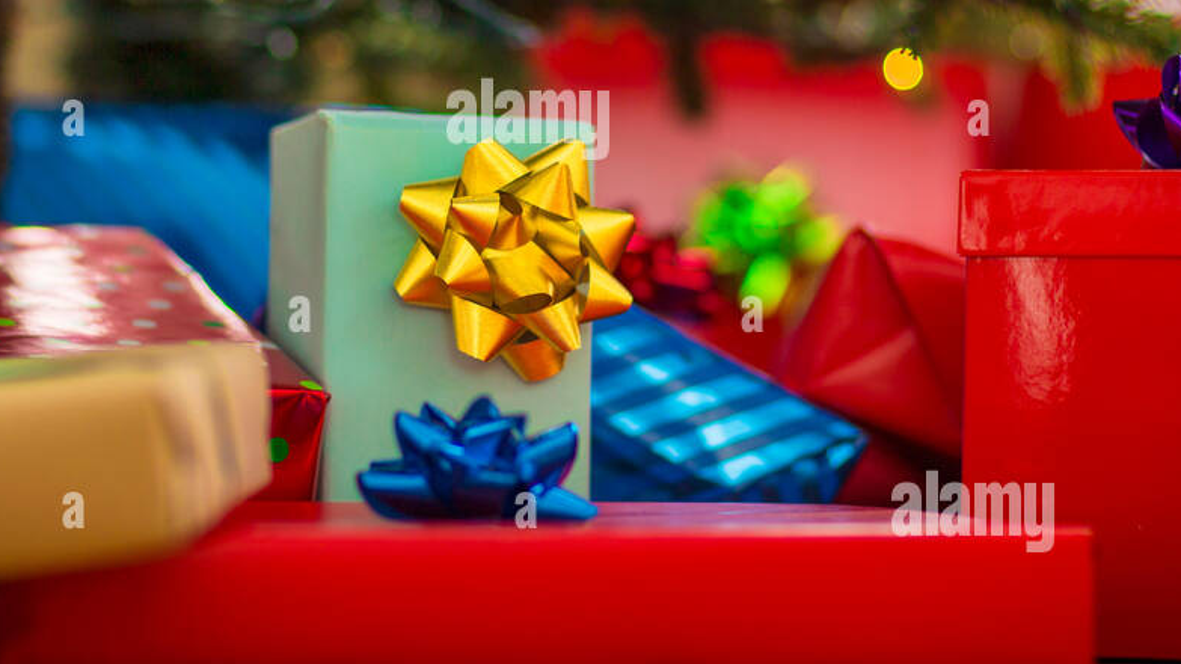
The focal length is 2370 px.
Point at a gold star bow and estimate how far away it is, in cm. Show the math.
Pixel: (515, 254)
Edges: (447, 180), (581, 343)
Span in the image = √((581 - 447)² + (343 - 180)²) = 211 px
Actual span ≈ 7.3 cm
Depth = focal length × actual span / span in the image = 2370 × 7.3 / 211 = 82.0 cm
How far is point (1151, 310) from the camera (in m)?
0.79
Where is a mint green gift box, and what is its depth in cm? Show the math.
Pixel: (362, 298)
Edges: (326, 109), (578, 494)
Span in the image = √((578 - 326)² + (494 - 109)²) = 460 px
Actual span ≈ 16.2 cm
Depth = focal length × actual span / span in the image = 2370 × 16.2 / 460 = 83.5 cm
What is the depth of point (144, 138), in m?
1.23
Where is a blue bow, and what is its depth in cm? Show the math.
Pixel: (474, 468)
Edges: (358, 473), (569, 467)
Span in the image = √((569 - 358)² + (473 - 467)²) = 211 px
Actual span ≈ 6.9 cm
Depth = focal length × actual span / span in the image = 2370 × 6.9 / 211 = 77.5 cm
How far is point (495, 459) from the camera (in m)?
0.77
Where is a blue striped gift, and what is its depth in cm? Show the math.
Pixel: (703, 423)
Edges: (592, 387), (846, 473)
Span in the image = √((846 - 592)² + (473 - 387)²) = 268 px
Actual span ≈ 10.2 cm
Depth = focal length × actual span / span in the image = 2370 × 10.2 / 268 = 90.2 cm
